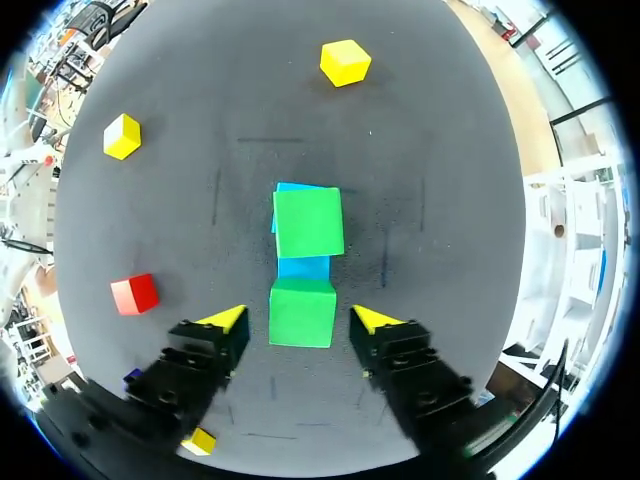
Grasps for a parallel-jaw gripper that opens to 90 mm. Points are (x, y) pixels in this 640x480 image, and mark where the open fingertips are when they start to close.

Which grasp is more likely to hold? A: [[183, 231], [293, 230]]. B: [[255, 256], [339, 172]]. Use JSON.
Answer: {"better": "B", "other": "finger_hits_object"}

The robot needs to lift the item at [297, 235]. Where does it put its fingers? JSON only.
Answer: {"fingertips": [[263, 227], [354, 223]]}

